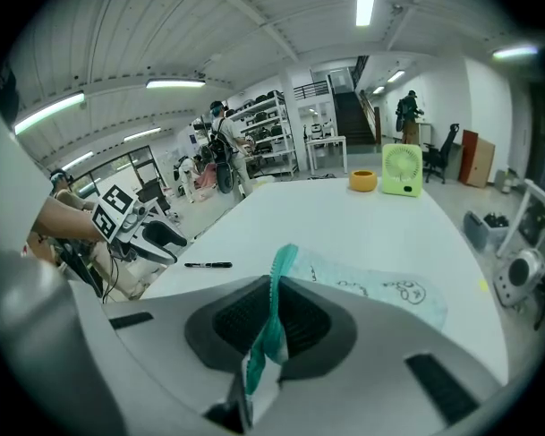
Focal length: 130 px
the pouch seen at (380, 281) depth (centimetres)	17.2
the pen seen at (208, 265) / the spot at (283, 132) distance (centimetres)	306.3
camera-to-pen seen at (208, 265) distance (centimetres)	29.7
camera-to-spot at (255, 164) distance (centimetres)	359.0
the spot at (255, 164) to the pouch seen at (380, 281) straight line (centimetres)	382.7
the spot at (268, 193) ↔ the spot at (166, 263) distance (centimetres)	45.8
